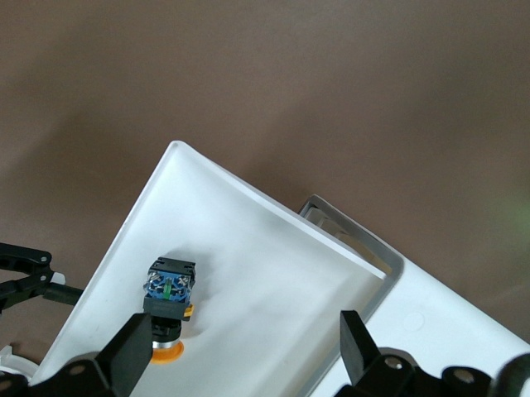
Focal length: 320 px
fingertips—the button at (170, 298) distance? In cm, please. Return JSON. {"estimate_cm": 11.0}
